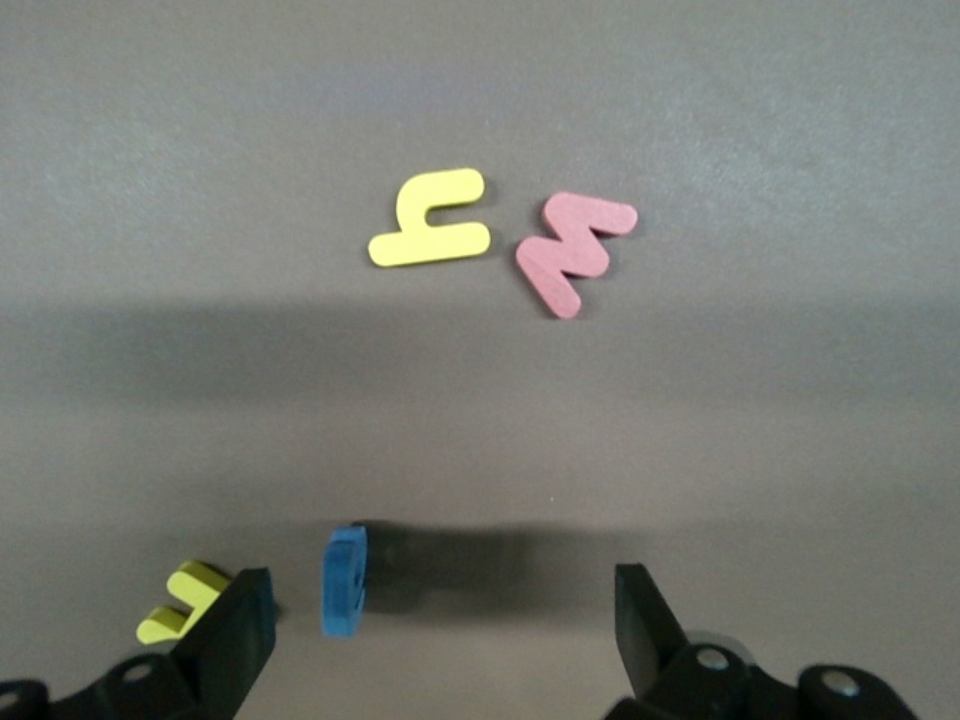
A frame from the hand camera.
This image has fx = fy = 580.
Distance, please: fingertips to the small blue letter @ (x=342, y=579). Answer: 2.9 cm
